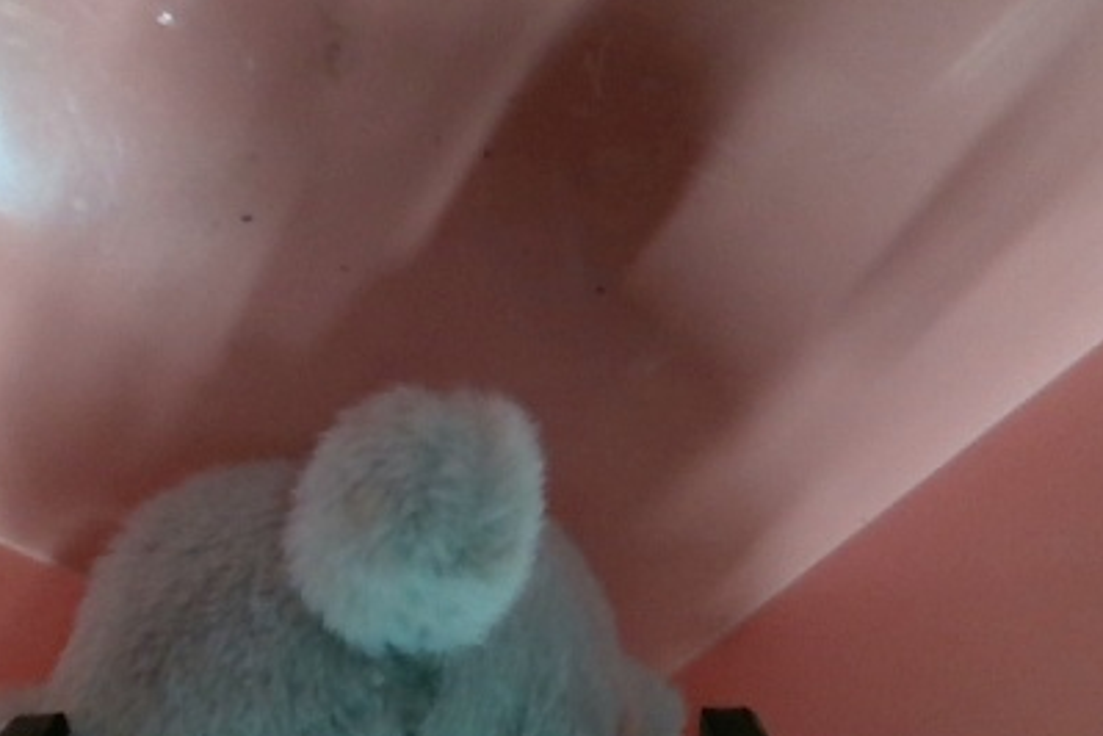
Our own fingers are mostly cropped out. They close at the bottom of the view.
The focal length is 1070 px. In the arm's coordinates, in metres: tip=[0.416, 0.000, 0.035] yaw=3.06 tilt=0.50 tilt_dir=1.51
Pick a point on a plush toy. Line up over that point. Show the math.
Plush toy: at (369, 729)
Going straight down, the gripper lands at: (386, 728)
Error right in the image ≈ -0.001 m
Error up in the image ≈ 0.023 m
Image right, in the arm's axes = (cos(yaw), sin(yaw)) = (cos(3.06), sin(3.06)) = (-0.997, 0.082)
Image up, in the arm's axes = (-sin(yaw), cos(yaw)) = (-0.082, -0.997)
Move = error right × image right + error up × image up = -0.001 × (-0.997, 0.082) + 0.023 × (-0.082, -0.997) = (-0.001, -0.023) m
New position = tip + move = (0.416, 0.000) + (-0.001, -0.023) = (0.415, -0.023) m
Distance to move = √((-0.001)² + (-0.023)²) = 0.023 m
Lined up to begin with (within 0.02 m)? 0.023 ≥ 0.02, so no
